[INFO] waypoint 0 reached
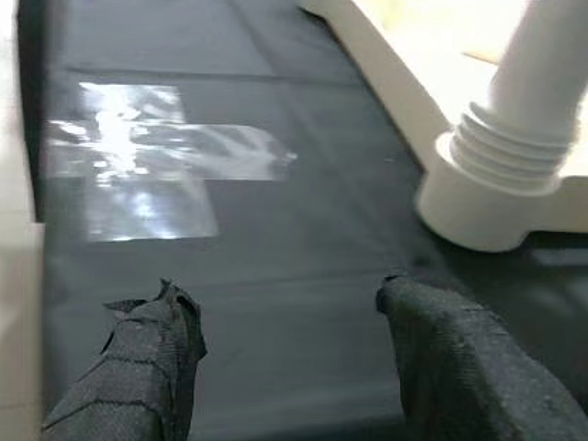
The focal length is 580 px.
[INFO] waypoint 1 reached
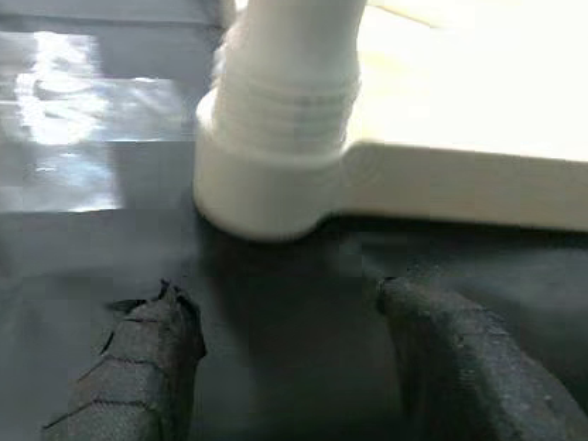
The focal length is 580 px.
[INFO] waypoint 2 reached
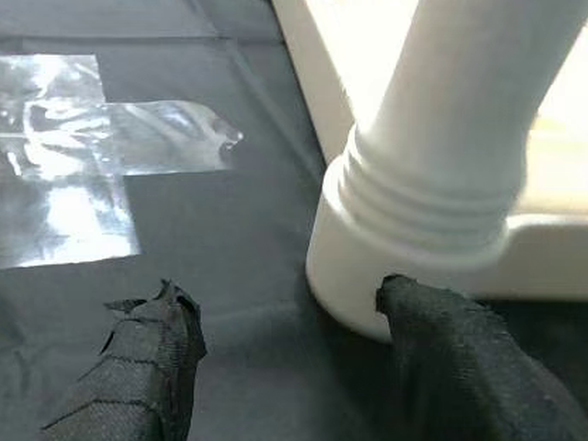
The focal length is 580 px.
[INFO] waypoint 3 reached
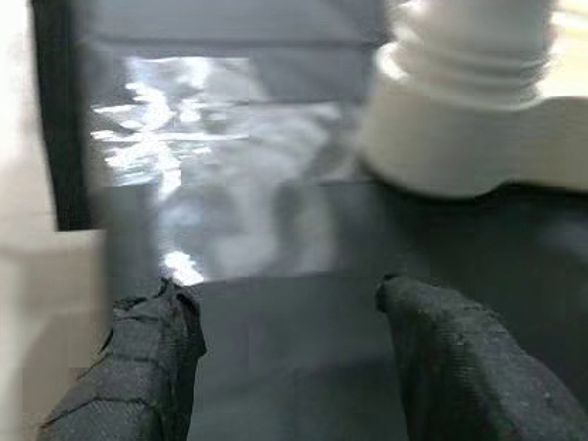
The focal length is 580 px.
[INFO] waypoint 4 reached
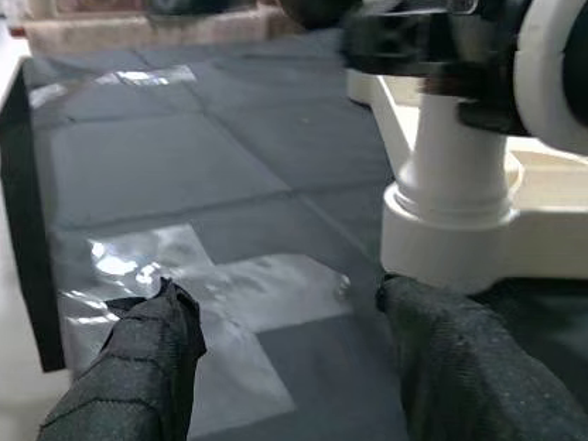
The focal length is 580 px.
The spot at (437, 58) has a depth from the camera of 212 mm.
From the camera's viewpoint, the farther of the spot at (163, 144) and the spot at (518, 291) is the spot at (163, 144).
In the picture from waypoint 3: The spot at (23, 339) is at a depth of 962 mm.
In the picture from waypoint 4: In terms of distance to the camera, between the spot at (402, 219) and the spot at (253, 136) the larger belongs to the spot at (253, 136).
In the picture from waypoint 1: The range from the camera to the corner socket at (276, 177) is 188 mm.
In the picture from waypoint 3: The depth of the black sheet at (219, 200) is 175 mm.
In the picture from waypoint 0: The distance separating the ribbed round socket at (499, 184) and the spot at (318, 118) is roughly 134 mm.
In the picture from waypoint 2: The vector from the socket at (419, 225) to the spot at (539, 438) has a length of 84 mm.
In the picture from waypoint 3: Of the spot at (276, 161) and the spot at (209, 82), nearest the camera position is the spot at (276, 161).
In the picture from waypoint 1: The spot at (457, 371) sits 74 mm from the camera.
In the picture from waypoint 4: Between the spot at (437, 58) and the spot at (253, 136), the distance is 248 mm.
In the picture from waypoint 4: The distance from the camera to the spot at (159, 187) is 358 mm.
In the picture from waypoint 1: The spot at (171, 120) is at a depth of 256 mm.
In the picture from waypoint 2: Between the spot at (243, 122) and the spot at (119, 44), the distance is 92 mm.
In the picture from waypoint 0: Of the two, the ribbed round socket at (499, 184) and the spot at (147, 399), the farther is the ribbed round socket at (499, 184).
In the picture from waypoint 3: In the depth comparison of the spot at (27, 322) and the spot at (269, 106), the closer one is the spot at (269, 106).
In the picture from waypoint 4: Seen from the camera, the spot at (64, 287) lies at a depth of 255 mm.
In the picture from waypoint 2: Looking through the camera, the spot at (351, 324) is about 173 mm away.
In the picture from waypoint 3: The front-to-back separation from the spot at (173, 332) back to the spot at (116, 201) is 87 mm.
